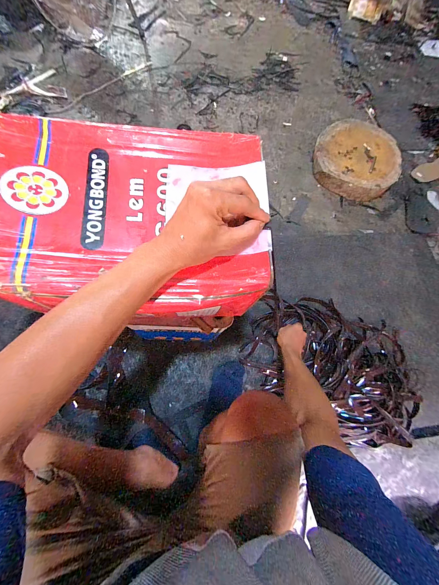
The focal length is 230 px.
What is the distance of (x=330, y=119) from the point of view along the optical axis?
108.4 cm

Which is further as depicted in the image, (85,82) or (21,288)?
(85,82)

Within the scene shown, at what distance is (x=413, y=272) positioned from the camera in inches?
32.39

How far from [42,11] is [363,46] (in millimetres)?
1597

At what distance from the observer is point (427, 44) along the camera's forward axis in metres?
1.292

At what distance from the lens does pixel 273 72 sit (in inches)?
45.95

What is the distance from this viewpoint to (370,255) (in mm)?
847

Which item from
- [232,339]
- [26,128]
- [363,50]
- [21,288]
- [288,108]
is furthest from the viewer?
[363,50]

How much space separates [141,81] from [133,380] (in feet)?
4.192

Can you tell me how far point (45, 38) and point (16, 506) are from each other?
1.722 m

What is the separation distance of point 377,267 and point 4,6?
1925 millimetres

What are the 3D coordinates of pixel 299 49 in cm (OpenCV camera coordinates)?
(42.6, -129.6, 125.1)

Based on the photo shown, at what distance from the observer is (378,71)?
4.040ft

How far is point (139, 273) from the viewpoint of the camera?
9.56 inches

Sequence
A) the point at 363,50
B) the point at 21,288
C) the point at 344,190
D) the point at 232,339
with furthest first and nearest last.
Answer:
the point at 363,50, the point at 344,190, the point at 232,339, the point at 21,288

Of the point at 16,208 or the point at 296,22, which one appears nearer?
the point at 16,208

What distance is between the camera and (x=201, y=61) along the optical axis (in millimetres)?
1151

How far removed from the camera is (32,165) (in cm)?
29.1

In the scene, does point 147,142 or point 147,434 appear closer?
point 147,142

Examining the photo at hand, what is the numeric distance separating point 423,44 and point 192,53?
1.279 m

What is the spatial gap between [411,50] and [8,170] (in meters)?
2.033

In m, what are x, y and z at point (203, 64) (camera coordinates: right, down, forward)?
(-0.080, -1.117, 1.148)

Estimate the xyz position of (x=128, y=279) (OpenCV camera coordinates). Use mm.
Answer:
(-93, -13, 239)
